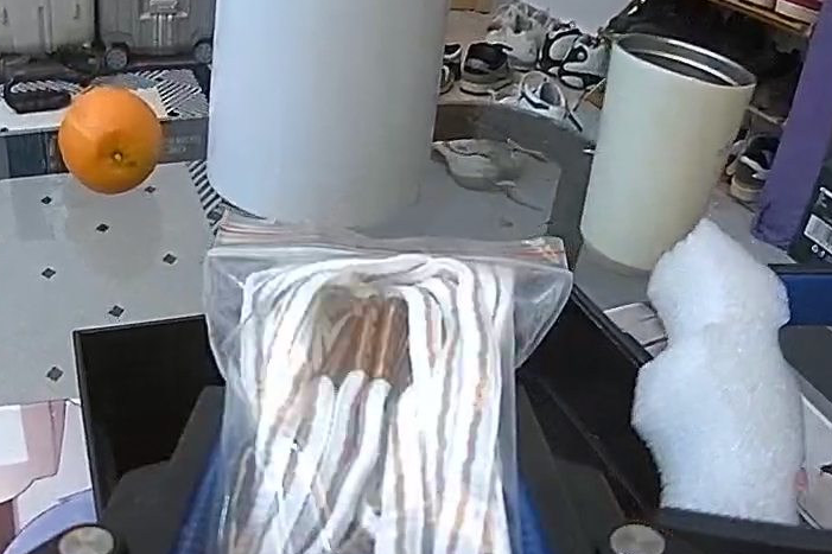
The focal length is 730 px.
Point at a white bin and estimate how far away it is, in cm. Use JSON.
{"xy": [332, 34], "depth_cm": 37.9}
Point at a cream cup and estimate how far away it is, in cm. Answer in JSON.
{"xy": [667, 152], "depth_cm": 36.5}
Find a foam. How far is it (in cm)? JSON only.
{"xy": [721, 376], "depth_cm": 14.2}
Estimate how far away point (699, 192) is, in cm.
37.9
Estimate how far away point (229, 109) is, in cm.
42.1
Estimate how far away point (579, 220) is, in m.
0.472
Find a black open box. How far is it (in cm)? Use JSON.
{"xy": [132, 390], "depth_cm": 21.9}
